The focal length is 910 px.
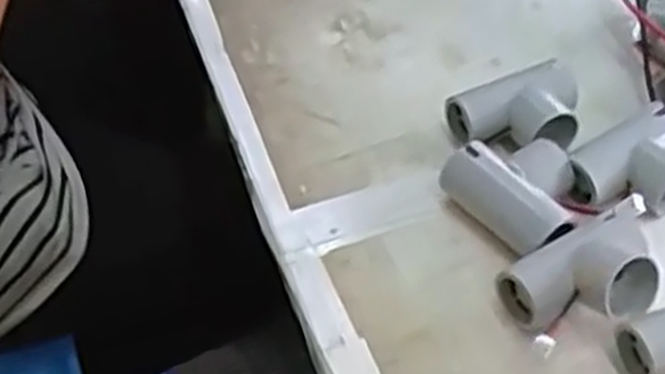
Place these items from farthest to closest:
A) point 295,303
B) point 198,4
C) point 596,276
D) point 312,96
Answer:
1. point 198,4
2. point 312,96
3. point 295,303
4. point 596,276

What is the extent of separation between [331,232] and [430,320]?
83mm

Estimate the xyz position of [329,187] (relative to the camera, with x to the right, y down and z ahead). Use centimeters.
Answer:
(-0.1, 0.1, 54.1)

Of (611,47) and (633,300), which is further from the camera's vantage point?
(611,47)

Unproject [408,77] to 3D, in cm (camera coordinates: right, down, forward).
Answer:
(5.0, -7.2, 60.8)

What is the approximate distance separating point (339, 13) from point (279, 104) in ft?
0.334

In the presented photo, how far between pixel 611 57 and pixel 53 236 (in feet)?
1.445

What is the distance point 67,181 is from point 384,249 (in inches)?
13.76

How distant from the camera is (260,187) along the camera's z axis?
546 mm

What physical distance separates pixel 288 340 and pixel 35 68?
38.3cm

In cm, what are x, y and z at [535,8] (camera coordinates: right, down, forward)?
(14.5, -12.6, 66.1)

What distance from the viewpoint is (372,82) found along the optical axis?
60.1 cm

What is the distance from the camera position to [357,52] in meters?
0.628

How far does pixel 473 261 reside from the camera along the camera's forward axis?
0.493 m

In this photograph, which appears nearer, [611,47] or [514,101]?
[514,101]

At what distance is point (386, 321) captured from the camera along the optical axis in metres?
0.469

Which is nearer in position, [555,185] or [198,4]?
[555,185]

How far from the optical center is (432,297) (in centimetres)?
47.6

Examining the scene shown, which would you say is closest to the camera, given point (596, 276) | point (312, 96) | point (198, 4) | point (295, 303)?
point (596, 276)

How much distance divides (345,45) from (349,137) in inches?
3.67

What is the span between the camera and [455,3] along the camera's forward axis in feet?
2.160

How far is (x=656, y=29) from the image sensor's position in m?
0.593

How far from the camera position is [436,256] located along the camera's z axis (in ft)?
1.640
